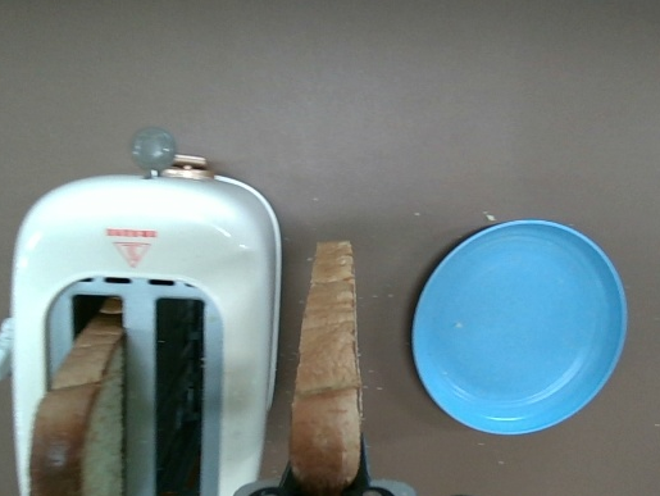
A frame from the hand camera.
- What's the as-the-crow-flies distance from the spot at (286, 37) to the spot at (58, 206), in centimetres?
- ~23.2 centimetres
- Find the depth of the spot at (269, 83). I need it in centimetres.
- ~40.6 centimetres
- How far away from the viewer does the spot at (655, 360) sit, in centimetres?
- ~46.8 centimetres
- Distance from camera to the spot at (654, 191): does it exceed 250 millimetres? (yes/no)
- yes
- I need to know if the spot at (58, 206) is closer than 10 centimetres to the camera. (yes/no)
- no
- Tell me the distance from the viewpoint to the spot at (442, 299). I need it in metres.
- ~0.429 metres
